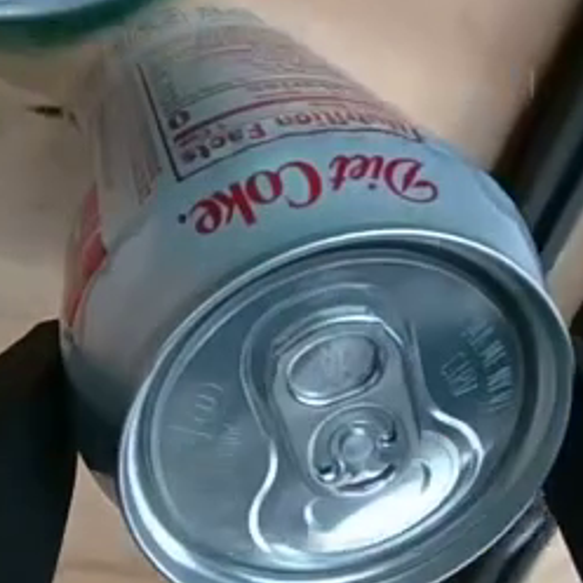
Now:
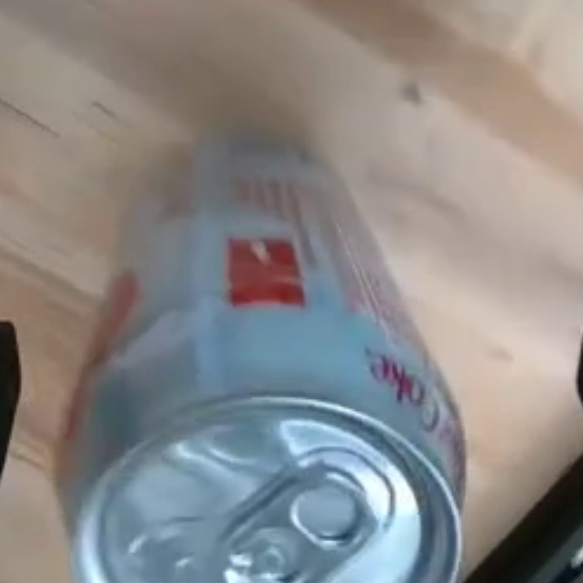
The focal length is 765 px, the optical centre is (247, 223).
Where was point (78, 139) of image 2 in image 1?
out of view
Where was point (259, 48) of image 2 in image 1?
out of view
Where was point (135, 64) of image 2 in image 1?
out of view
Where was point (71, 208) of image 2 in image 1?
out of view
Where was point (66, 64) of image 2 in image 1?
out of view
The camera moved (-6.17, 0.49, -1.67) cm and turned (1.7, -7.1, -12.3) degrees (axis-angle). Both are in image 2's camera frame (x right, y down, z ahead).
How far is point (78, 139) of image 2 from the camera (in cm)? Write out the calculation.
Same point in image 1: out of view, so can't triangulate
Depth by eye ≈ 20.8 cm
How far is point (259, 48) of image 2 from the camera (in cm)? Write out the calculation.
Same point in image 1: out of view, so can't triangulate
Depth by eye ≈ 20.1 cm
